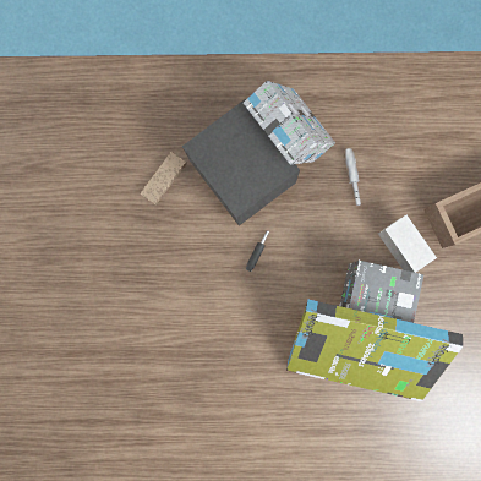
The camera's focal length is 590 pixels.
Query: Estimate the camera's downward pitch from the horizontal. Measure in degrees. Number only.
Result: 84
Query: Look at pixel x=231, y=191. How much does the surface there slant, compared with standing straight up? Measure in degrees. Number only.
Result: 90
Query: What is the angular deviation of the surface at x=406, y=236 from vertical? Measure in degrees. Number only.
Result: 90
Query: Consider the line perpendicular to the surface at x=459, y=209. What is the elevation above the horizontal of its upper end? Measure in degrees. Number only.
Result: 90
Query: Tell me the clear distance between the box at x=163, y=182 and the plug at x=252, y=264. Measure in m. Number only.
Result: 0.131
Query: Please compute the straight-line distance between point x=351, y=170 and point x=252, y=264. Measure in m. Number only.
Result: 0.169
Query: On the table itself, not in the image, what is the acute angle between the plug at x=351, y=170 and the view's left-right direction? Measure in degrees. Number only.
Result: 80
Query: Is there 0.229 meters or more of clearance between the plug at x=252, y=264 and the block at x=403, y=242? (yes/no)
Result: no
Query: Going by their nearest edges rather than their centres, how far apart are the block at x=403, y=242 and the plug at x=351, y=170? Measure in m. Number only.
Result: 0.041
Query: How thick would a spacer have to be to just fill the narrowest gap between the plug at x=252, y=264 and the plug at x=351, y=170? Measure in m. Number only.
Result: 0.113
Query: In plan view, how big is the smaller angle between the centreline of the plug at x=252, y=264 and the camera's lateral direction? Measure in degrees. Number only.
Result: 64
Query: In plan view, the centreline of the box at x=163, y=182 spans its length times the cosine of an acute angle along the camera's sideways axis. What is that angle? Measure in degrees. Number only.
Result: 54
